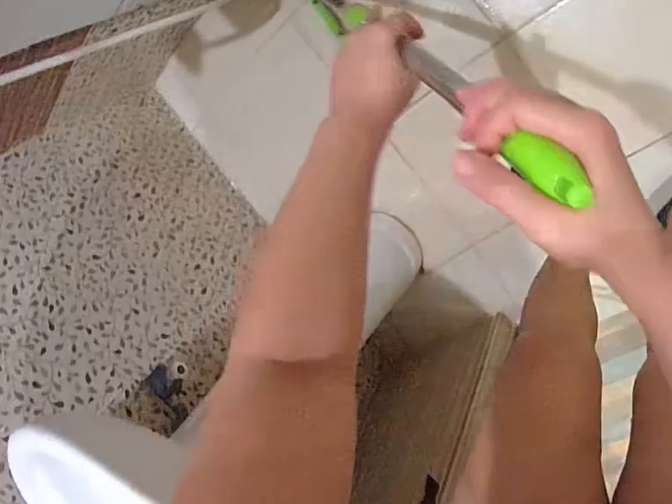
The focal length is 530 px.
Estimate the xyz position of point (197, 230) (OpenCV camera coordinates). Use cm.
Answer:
(-30.6, -5.1, 113.2)

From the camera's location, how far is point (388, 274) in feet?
3.439

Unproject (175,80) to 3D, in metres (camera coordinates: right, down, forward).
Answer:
(-0.403, -0.411, 1.196)

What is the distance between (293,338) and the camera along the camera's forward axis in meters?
0.308

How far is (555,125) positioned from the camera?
23.5 cm

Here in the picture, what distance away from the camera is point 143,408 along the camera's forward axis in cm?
86.1

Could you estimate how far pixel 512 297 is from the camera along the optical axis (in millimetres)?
1081

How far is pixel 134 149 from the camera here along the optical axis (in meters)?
1.108

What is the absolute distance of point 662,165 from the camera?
30.69 inches

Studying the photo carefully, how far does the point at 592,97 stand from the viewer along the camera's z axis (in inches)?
31.83

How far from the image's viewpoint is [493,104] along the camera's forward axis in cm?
26.7
